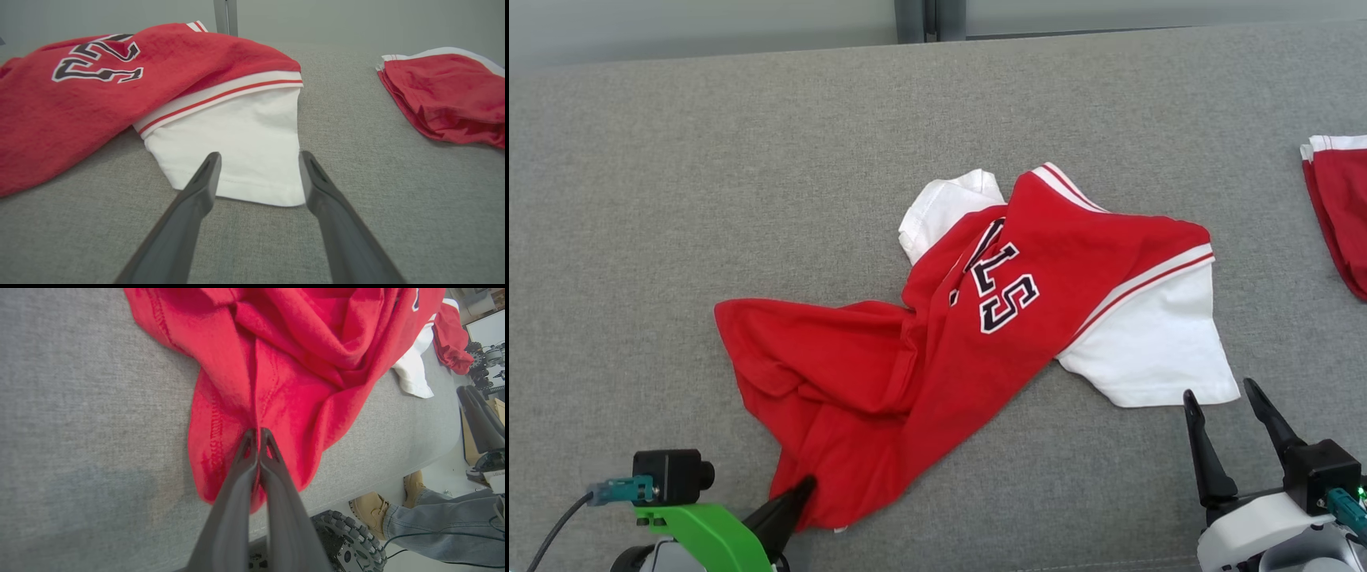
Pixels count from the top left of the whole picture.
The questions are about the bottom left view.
Question: How far from the camera would you say the spot at (133,361) is in inches? Number only.
Answer: 3.8

Question: How far is the red cloth @ (258,432) from me, looking through this camera in inches? Number only.
Answer: 4.1

Question: Distance between the spot at (164,412) and the red cloth @ (258,432) please
Use inches. Number only.
Answer: 2.0

Question: Say the depth of the spot at (164,412). Use inches. Number only.
Answer: 4.1

Question: Which is farther away in this picture, the spot at (449,548) or the spot at (124,494)?
Answer: spot at (449,548)

Question: closer to camera: the spot at (405,360) or the spot at (436,527)?
Answer: spot at (405,360)

Question: Work out how far the spot at (326,429) is from the spot at (124,494). Use inches. Number only.
Answer: 5.2

